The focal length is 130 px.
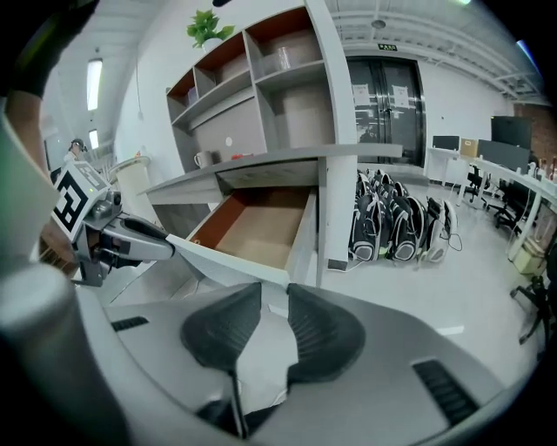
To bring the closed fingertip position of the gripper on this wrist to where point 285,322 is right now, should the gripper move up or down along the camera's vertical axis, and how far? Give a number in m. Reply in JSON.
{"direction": "down", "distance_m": 0.419}

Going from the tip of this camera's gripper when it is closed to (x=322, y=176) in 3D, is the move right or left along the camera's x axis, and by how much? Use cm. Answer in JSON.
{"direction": "right", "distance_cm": 6.7}

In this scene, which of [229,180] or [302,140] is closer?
[229,180]

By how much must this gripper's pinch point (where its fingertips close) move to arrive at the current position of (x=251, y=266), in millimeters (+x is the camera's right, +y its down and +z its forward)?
(-19, -7, 18)

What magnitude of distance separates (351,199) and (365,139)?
2849 mm

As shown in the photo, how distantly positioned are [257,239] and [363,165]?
3170 millimetres

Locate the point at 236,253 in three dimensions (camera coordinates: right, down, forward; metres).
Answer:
(-0.075, 0.059, 0.223)

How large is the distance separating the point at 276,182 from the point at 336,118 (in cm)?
32.7

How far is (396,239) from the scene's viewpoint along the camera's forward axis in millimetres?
642

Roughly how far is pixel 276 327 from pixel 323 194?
24.54 inches

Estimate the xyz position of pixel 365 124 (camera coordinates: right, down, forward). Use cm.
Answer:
(185.3, -204.5, 210.8)

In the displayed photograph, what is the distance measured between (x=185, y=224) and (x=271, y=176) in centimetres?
84.6

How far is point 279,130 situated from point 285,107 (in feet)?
0.329

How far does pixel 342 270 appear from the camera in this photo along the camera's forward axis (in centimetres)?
77.2

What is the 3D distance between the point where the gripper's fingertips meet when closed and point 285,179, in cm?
16.0

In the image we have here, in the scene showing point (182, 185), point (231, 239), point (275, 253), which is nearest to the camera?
point (275, 253)

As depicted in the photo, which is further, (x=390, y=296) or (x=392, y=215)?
(x=392, y=215)

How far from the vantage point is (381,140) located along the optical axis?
6.999 ft

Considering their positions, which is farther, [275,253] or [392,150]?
[275,253]

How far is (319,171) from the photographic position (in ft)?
0.548

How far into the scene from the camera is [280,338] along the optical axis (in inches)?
18.36

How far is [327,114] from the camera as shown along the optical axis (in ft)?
1.328

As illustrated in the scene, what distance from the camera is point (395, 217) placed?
2.096 ft

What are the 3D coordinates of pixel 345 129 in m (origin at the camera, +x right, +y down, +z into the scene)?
(0.250, -0.344, 0.406)

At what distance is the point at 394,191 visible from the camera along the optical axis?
32.91 inches

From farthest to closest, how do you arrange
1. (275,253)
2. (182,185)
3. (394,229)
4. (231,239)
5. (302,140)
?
(394,229) → (302,140) → (182,185) → (231,239) → (275,253)

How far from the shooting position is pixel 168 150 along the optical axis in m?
0.890
